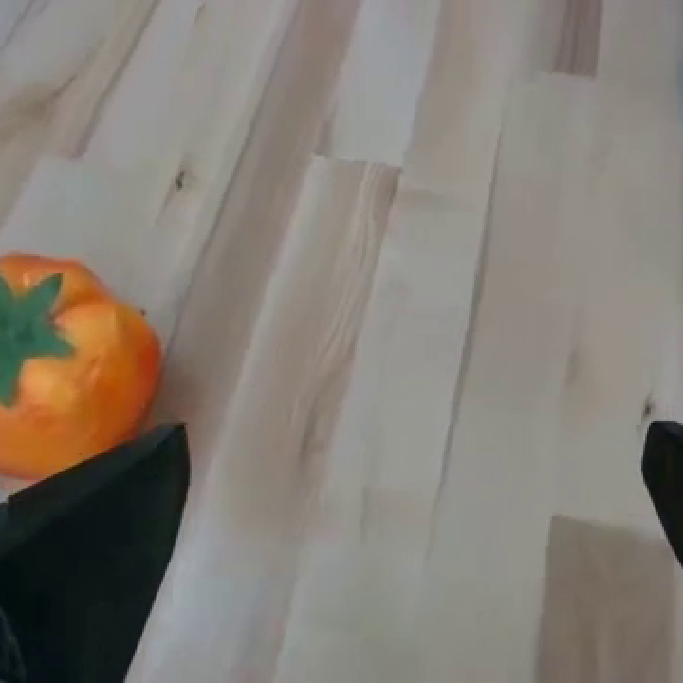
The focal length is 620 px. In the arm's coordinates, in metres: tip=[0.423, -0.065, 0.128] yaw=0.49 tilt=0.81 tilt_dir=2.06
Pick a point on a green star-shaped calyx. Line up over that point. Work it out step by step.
Green star-shaped calyx: pixel (6, 332)
Going straight down, the gripper lands at: (389, 558)
Gap right in the image ≈ -0.124 m
Gap up in the image ≈ 0.061 m
Image right, in the arm's axes = (cos(yaw), sin(yaw)) = (cos(0.49), sin(0.49)) = (0.882, 0.471)
Image up, in the arm's axes = (-sin(yaw), cos(yaw)) = (-0.471, 0.882)
Move = gap right · image right + gap up · image up = -0.124 · (0.882, 0.471) + 0.061 · (-0.471, 0.882) = (-0.138, -0.005) m
New position = tip + move = (0.423, -0.065) + (-0.138, -0.005) = (0.285, -0.070) m
Length of the move = √((-0.138)² + (-0.005)²) = 0.138 m
Lined up before moving (within 0.02 m)? 0.138 ≥ 0.02, so no
